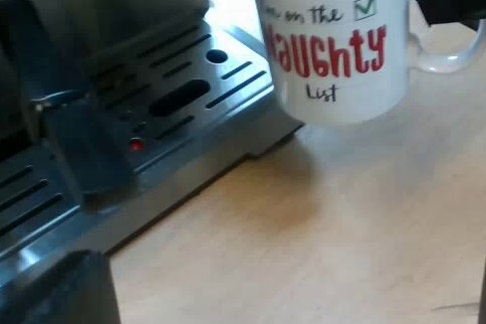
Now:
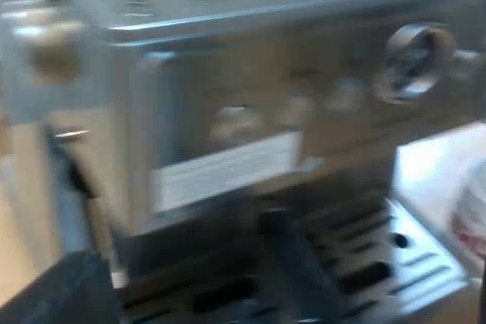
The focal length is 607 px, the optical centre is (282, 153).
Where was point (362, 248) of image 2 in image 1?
[178, 69]
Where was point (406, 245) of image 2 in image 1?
[225, 59]
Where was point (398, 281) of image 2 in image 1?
[216, 94]
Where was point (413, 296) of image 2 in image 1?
[231, 104]
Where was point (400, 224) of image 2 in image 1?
[218, 41]
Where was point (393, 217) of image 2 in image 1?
[210, 35]
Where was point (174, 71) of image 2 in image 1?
out of view
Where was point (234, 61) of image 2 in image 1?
out of view
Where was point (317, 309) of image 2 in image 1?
[58, 88]
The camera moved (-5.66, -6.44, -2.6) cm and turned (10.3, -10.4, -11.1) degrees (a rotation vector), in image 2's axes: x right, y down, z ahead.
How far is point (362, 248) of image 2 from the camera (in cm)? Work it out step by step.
In image 1: (178, 69)
Lens distortion: small
Corrected for the turn = (178, 69) rotated by (-10.3, 10.4, 11.1) degrees = (296, 171)
Disparity in y = 171 - 248 = -77 px
Pixels from centre = 171 - 153 = 18 px
Depth = (focal length · move down - pixels from centre · move ahead) / disparity = (607 · (-6.44) - 18 · (-2.6)) / (-77) = (-3909.08 - (-46.8)) / (-77) = -3862.28 / (-77) = 50.2 cm
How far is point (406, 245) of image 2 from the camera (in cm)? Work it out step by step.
In image 1: (225, 59)
Lens distortion: small
Corrected for the turn = (225, 59) rotated by (-10.3, 10.4, 11.1) degrees = (344, 170)
Disparity in y = 170 - 245 = -75 px
Pixels from centre = 170 - 153 = 17 px
Depth = (focal length · move down - pixels from centre · move ahead) / disparity = (607 · (-6.44) - 17 · (-2.6)) / (-75) = (-3909.08 - (-44.2)) / (-75) = -3864.88 / (-75) = 51.5 cm
